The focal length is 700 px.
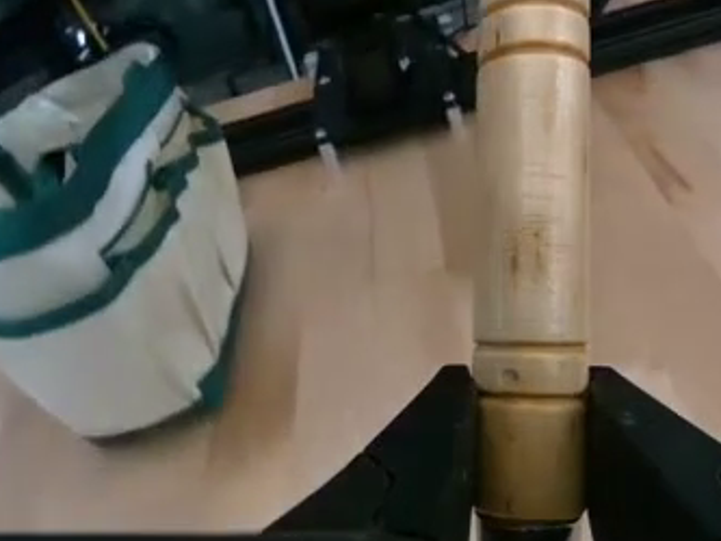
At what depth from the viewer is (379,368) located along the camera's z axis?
391 mm

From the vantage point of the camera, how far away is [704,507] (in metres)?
0.06

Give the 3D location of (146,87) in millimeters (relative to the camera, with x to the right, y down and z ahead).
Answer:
(-119, -103, 416)

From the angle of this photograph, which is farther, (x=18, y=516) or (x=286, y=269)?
(x=286, y=269)

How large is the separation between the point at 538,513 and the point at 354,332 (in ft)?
1.10

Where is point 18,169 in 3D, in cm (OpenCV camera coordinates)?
(-19.1, -5.7, 42.6)

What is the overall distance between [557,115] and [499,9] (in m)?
0.02

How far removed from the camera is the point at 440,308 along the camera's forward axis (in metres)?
0.41

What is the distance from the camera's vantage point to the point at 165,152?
16.26 inches

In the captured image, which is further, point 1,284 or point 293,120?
point 293,120

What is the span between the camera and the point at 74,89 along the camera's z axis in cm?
46.6

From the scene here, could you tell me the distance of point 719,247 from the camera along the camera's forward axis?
0.37m

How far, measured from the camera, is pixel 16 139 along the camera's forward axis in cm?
43.8

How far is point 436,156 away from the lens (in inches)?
21.45

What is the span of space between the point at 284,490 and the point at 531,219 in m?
0.29

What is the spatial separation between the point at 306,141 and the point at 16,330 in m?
0.32

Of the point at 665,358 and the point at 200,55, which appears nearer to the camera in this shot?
the point at 665,358

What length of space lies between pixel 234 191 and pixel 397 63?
18.0 cm

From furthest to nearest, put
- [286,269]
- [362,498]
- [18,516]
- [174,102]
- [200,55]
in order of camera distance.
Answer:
[200,55] > [286,269] > [174,102] > [18,516] > [362,498]

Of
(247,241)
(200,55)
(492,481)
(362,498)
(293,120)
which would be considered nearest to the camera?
(362,498)

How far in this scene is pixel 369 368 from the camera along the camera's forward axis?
39.4 cm

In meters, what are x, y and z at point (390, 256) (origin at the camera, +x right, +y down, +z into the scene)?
(0.022, -0.009, 0.467)

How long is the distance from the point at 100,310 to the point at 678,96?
0.42m
